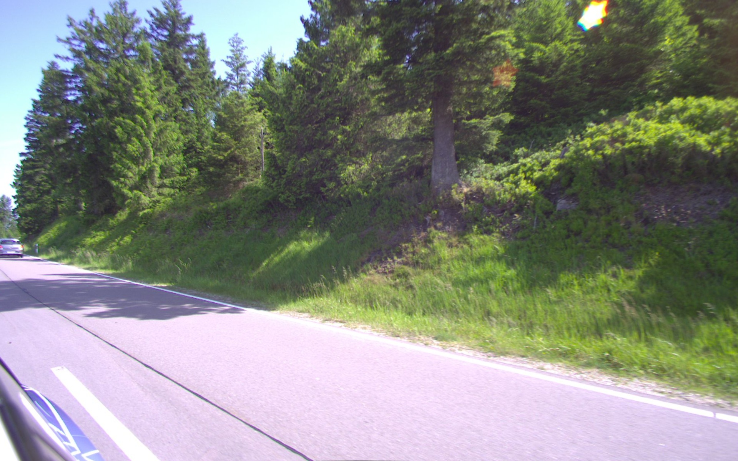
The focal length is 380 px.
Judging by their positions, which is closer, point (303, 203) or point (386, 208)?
point (386, 208)

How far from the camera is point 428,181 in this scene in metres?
11.4

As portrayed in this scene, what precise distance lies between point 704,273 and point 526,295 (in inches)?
107

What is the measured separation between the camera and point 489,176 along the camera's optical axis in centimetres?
1100

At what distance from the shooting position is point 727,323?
5511 millimetres

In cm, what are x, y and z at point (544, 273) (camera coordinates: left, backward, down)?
(-359, -760, 85)

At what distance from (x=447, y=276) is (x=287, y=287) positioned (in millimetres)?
4956

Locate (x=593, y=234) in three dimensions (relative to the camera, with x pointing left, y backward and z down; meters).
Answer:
(-4.69, -7.82, 0.11)

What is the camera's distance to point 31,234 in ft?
213

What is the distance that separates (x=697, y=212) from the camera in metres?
6.99

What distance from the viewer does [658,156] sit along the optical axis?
7607 mm

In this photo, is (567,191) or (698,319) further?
(567,191)

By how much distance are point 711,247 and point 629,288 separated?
4.84ft

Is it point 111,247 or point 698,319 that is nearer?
point 698,319

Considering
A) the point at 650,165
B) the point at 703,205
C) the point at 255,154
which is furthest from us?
the point at 255,154

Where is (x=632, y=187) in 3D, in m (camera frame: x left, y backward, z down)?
(-5.53, -7.88, -0.83)

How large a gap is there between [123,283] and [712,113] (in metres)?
17.2

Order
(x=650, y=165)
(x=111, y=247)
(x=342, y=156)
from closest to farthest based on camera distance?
1. (x=650, y=165)
2. (x=342, y=156)
3. (x=111, y=247)

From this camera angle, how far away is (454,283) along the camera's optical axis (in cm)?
854

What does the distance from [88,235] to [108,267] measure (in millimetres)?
19349

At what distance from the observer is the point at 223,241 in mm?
17001

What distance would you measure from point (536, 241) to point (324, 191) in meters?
8.61

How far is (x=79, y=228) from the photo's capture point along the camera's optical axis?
3913 cm
